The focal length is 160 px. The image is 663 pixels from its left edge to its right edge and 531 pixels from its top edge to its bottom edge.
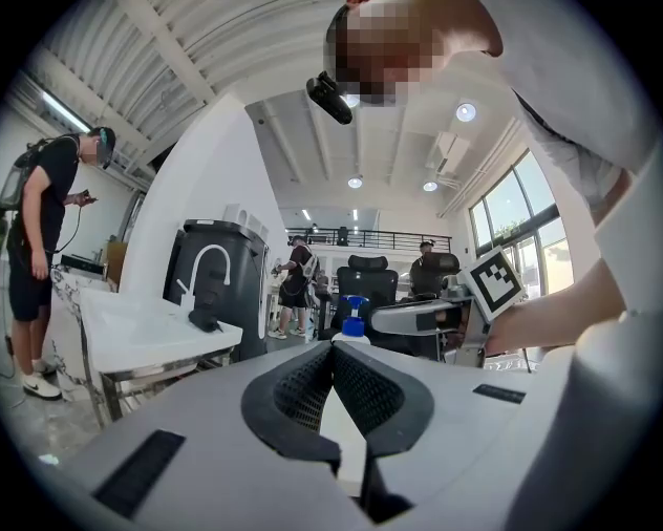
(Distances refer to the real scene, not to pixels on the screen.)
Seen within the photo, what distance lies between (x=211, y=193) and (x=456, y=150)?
6297mm

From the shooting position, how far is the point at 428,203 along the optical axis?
623.7 centimetres

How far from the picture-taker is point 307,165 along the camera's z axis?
5.929 m

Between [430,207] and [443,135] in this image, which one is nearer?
[443,135]

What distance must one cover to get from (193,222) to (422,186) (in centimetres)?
787.9

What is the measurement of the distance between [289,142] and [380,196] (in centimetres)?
431.1

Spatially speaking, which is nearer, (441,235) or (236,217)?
(236,217)

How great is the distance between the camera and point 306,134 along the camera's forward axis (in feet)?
14.989

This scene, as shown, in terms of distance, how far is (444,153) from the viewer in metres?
3.432

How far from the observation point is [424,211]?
624.3cm

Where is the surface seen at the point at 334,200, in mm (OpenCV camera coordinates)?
(120, -2843, 6642)

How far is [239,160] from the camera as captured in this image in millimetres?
2156

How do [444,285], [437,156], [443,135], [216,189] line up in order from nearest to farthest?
[444,285]
[216,189]
[443,135]
[437,156]

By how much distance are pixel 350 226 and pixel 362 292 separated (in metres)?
6.399

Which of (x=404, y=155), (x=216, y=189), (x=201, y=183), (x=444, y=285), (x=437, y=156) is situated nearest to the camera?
(x=444, y=285)

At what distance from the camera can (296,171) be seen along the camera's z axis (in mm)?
5996

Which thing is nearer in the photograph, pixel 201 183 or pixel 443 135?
pixel 201 183

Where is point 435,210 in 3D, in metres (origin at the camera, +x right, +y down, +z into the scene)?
(4.709, -2.488, 6.185)

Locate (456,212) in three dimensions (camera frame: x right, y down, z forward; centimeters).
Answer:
(524.6, -222.1, 544.0)

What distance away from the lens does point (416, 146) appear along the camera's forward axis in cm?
437.1

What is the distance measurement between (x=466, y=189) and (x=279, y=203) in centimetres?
753.4

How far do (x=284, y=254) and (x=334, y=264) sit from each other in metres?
2.718

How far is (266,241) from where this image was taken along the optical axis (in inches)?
128.04
